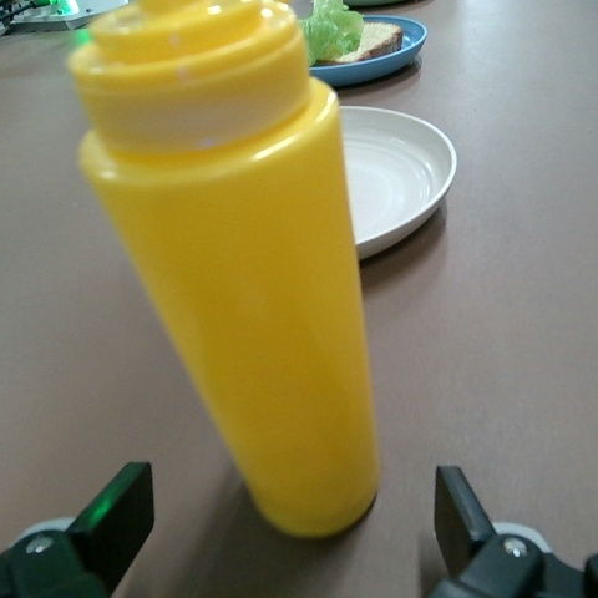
Relative to my fingers, the cream plate at (400, 161) is on my right.
To be level with the cream plate at (400, 161), the gripper must still advance 18.6 cm.
Distance from the fingertips to the yellow bottle at (212, 161): 12.2 cm.
